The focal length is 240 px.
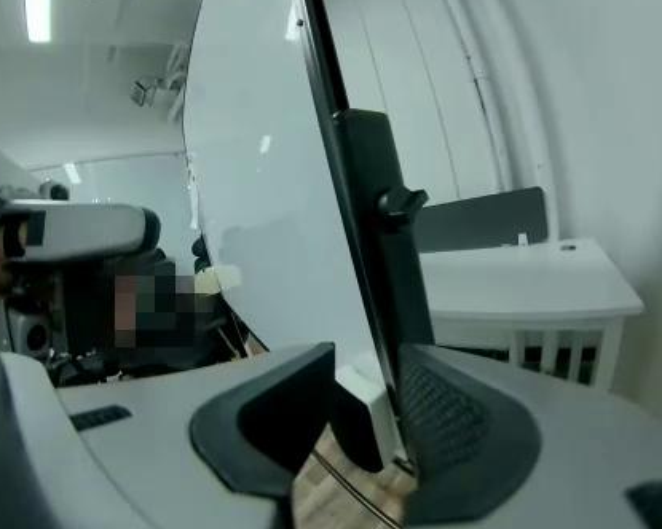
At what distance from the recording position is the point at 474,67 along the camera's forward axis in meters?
0.811

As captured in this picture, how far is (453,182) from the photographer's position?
1.120 meters

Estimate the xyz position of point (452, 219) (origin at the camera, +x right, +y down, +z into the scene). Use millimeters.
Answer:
(640, -233, 1158)

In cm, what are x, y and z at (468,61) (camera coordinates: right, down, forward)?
(65.7, -99.8, 81.9)

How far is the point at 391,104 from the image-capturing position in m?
1.193

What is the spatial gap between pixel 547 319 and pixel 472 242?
0.712 meters

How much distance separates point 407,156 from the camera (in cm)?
124.6

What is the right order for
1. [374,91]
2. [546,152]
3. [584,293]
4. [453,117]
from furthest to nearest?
[374,91], [453,117], [546,152], [584,293]

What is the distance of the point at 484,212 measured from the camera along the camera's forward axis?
103.4 cm

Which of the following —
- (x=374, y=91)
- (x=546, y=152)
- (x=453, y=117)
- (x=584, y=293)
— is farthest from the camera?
(x=374, y=91)

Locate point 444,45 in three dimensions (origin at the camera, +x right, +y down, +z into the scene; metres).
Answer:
(0.565, -1.140, 0.864)

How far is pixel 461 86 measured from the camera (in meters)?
0.903

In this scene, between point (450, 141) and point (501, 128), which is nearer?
point (501, 128)

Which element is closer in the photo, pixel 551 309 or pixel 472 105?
pixel 551 309

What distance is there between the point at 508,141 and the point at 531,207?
361mm

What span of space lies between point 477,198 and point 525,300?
2.213 ft

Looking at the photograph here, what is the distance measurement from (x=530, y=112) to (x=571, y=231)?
0.613 metres

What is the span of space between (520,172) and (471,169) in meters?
0.254

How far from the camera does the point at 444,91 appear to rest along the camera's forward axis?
0.973 metres

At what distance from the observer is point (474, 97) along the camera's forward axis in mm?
875

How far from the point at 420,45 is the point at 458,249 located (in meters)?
1.176

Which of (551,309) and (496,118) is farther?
(496,118)

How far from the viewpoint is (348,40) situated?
3.940ft
